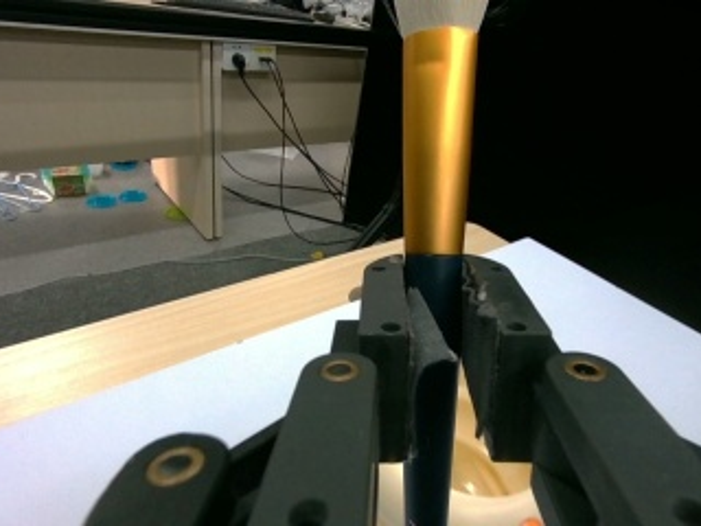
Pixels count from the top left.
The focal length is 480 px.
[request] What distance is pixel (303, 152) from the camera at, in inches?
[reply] About 66.4in.
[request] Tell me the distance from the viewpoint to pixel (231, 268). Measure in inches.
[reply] About 65.8in.
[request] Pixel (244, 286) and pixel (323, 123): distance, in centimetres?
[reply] About 141.0cm.
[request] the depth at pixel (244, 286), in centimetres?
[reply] About 48.2cm.
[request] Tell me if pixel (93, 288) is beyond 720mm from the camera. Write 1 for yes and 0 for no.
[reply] 1
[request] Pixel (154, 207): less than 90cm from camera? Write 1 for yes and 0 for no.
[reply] 0
